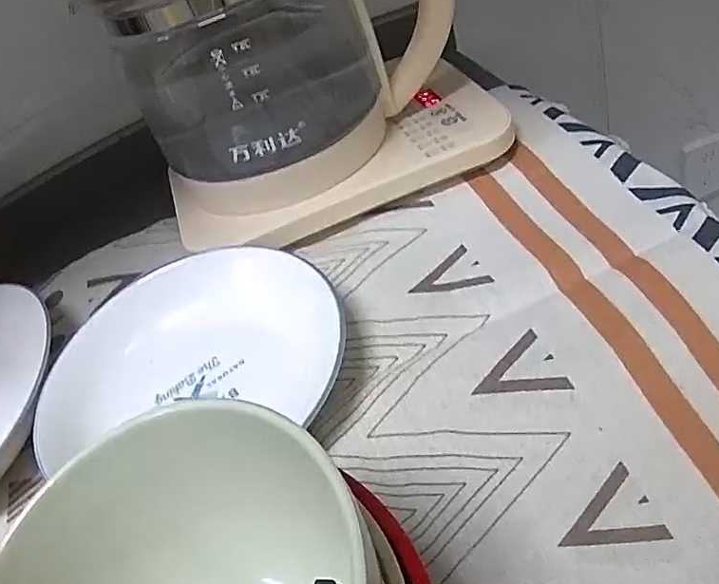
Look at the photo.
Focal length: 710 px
estimated depth of the point at column 611, row 583 (centimeters): 24.7
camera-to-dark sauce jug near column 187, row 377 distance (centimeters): no dark sauce jug in view
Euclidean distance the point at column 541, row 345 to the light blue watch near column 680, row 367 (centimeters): not visible
lens-to-pale green ceramic bowl near column 174, row 555 distance (centimeters): 21.1
measured depth of the point at column 467, row 145 (centimeters): 43.7
